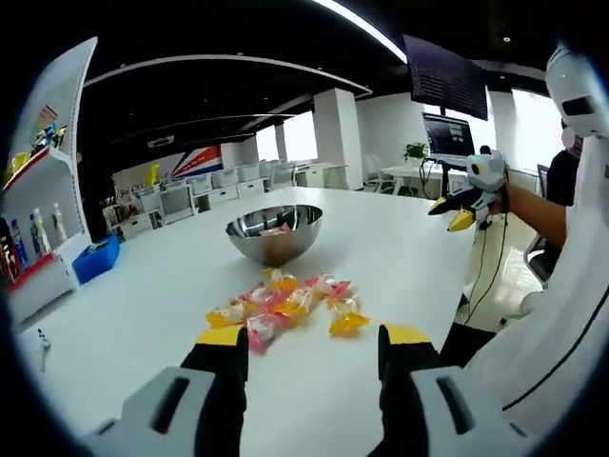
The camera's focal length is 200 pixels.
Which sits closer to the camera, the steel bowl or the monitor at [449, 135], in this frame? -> the steel bowl
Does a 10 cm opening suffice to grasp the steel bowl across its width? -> no
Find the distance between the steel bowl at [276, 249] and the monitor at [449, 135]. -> 102.3 cm
